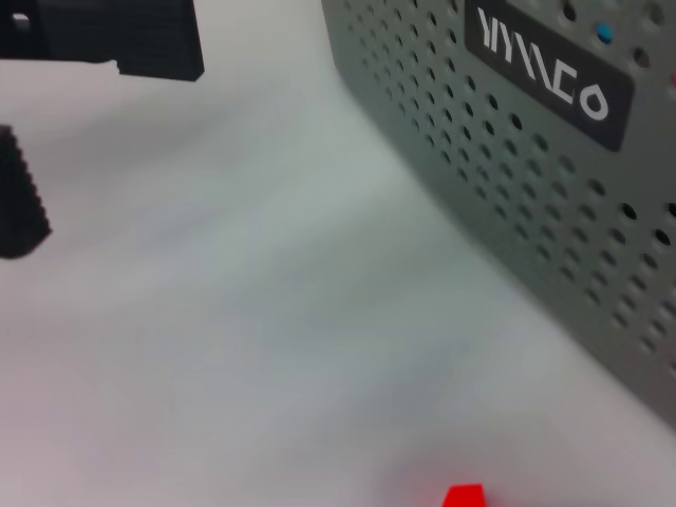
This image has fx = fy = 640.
The real-world distance between pixel (x=559, y=321) and pixel (x=35, y=134) is approximately 27 centimeters.
In camera coordinates, pixel (x=270, y=126) has a depth of 32 centimeters.
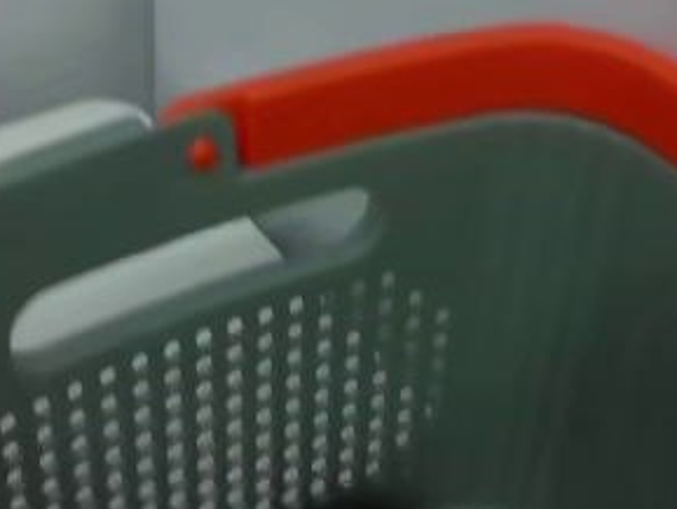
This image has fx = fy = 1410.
The real-world distance between pixel (x=359, y=388) and pixel (x=197, y=205) is approximately 10 centimeters.
In camera coordinates, pixel (x=631, y=3) has a depth of 42 centimeters.
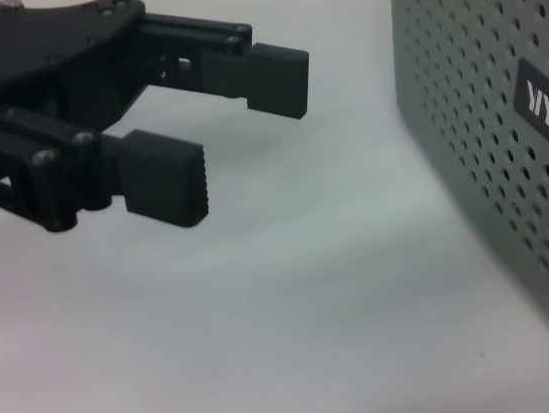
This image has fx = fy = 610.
The real-world distance between pixel (x=318, y=228) and pixel (x=14, y=288) is approximately 17 centimeters.
In camera coordinates, pixel (x=14, y=288) has a depth of 33 centimeters.
